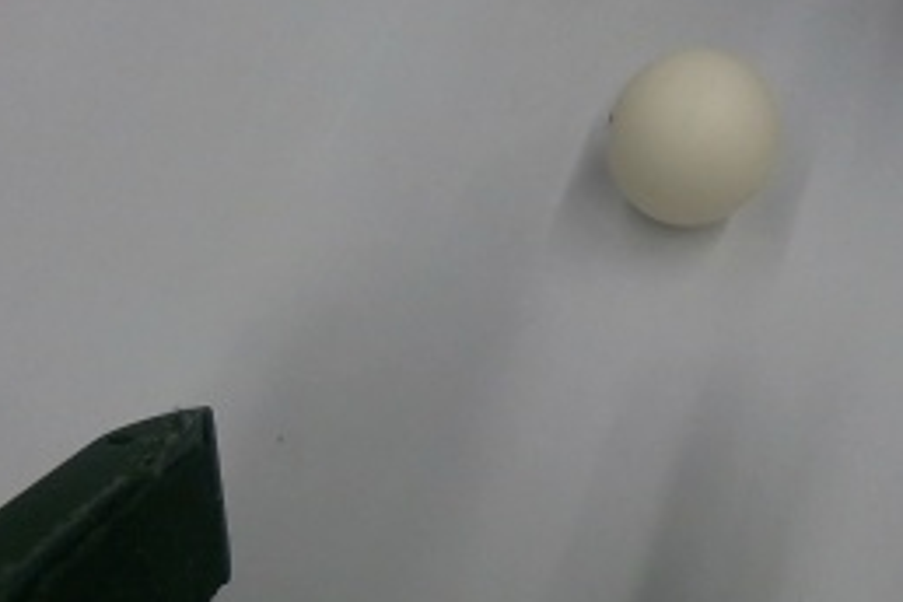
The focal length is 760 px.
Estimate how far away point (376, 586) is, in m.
0.179
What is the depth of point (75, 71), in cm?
25.3
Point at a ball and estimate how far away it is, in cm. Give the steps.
Location: (691, 138)
Opposite edges: (691, 50), (691, 225)
Span in pixels = 225 - 50 = 175 px
Physical span ~ 3.9 cm
Depth = focal length * physical span / span in pixels = 760 * 3.9 / 175 = 16.9 cm
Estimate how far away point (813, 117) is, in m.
0.209
